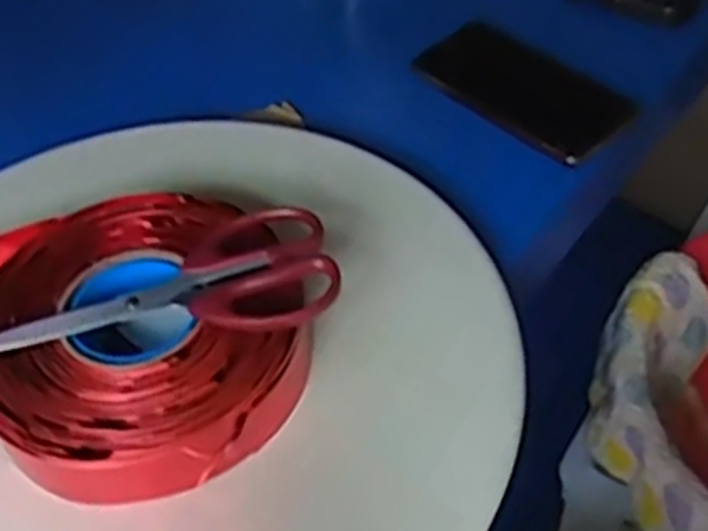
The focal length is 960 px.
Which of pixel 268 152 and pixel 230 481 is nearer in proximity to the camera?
pixel 230 481

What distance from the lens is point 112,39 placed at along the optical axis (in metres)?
1.235

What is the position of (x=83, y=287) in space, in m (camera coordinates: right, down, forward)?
(-0.148, 0.012, 0.527)

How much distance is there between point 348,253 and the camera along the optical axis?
59.5cm

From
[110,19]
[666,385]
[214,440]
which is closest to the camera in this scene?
[214,440]

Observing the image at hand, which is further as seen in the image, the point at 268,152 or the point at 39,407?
the point at 268,152

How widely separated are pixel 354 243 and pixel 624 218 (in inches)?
35.34

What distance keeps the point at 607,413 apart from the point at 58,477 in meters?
0.391

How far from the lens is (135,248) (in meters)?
0.544

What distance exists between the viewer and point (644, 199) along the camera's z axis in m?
1.387

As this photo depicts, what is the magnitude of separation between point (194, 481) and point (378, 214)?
0.687ft

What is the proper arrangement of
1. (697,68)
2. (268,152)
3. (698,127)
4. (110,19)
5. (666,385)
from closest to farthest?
(268,152)
(666,385)
(697,68)
(110,19)
(698,127)

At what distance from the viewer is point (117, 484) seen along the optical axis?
1.609 feet

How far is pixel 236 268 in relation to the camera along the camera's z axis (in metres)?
0.517

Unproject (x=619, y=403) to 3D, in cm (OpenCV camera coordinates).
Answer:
(18.6, 9.7, 67.1)

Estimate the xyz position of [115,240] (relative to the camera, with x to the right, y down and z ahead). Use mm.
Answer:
(-136, -14, 551)

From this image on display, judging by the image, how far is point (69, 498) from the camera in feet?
1.608

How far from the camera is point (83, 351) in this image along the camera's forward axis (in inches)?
19.69

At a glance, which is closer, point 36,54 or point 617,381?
point 617,381

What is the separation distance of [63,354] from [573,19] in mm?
536

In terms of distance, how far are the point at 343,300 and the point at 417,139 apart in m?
0.432

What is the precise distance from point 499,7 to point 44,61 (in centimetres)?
70.0

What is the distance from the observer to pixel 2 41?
1287mm
